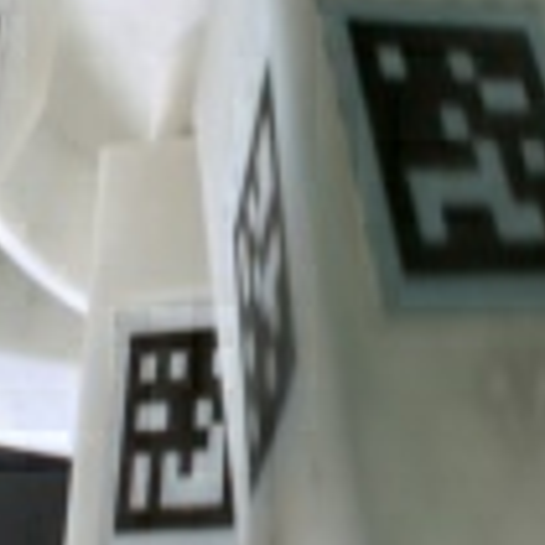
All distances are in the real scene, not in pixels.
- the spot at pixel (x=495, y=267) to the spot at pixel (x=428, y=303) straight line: 0.7cm.
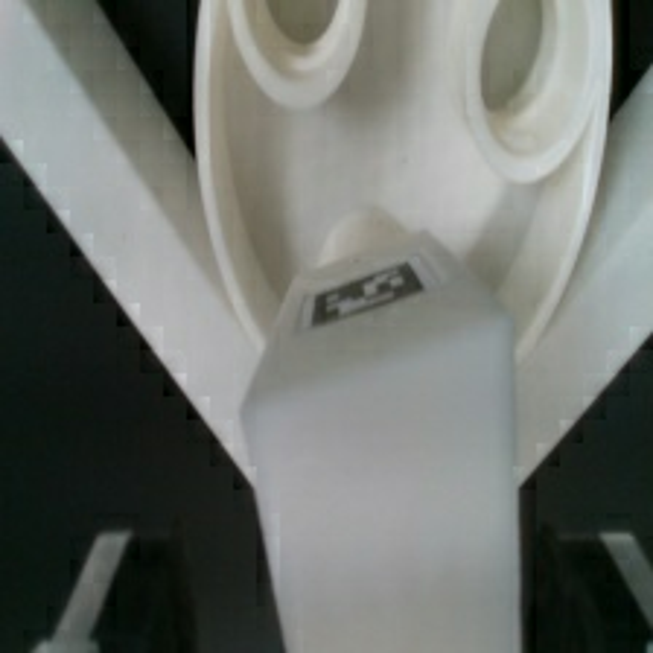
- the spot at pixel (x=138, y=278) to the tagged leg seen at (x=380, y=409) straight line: 8.6cm.
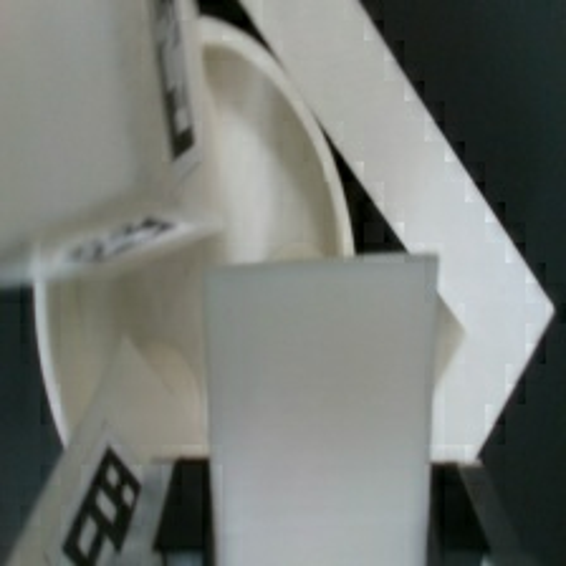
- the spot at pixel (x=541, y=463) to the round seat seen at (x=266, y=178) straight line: 13.0cm.
